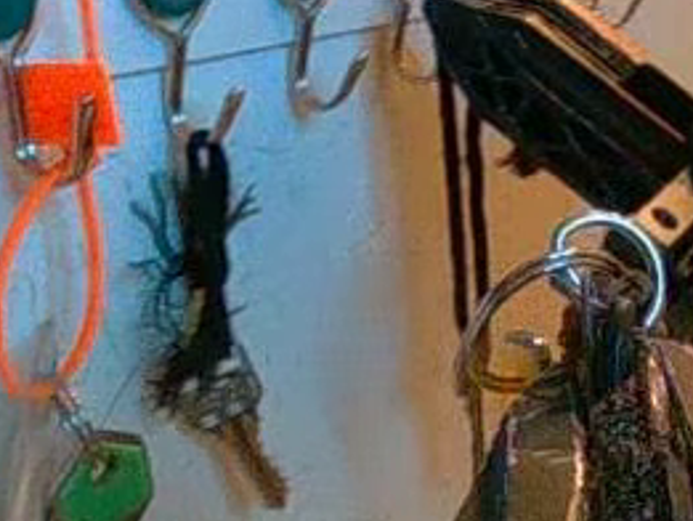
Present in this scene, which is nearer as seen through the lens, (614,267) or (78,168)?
(614,267)

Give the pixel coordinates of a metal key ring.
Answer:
[601, 275]

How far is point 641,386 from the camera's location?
9.4 centimetres

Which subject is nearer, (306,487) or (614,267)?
(614,267)

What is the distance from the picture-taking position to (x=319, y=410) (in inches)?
10.90

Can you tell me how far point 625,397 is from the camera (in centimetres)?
9.3

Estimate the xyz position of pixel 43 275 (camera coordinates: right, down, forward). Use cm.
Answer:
(-5.5, 0.3, 20.5)

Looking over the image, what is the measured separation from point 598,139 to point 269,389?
3.81 inches

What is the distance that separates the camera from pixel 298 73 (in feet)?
0.84

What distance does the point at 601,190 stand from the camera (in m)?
0.24

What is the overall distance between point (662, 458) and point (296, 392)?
190 mm

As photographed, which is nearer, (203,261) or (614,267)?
(614,267)

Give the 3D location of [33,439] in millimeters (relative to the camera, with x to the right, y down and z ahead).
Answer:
(-57, 33, 206)

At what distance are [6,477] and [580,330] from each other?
132mm

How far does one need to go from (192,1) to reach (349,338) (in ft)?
0.32

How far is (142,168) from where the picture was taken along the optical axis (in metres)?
0.22

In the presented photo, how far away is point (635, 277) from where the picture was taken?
116 millimetres

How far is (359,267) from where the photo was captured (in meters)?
0.28
